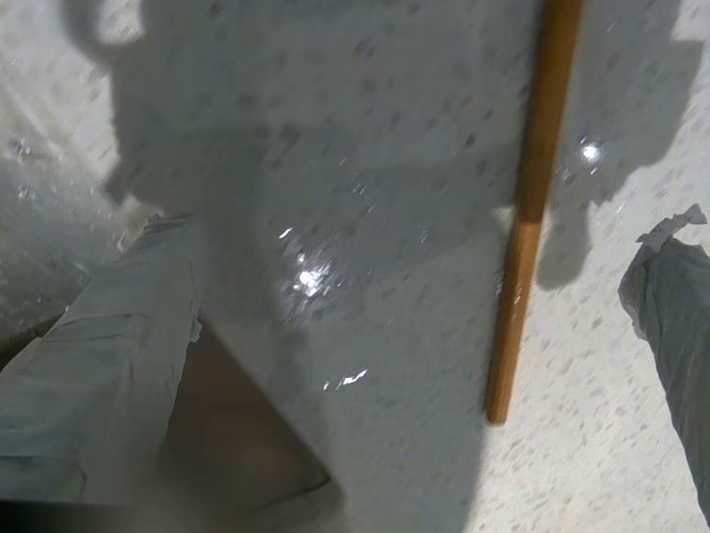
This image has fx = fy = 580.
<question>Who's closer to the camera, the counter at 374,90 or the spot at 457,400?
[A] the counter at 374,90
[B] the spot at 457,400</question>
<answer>A</answer>
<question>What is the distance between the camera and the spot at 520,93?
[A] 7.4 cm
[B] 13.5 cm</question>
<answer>B</answer>
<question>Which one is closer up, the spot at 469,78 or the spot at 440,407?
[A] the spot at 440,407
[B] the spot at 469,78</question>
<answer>B</answer>
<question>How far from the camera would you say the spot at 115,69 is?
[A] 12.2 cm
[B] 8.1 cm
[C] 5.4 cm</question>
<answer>A</answer>
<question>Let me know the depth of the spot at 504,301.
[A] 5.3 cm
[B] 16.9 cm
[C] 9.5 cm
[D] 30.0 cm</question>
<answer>B</answer>
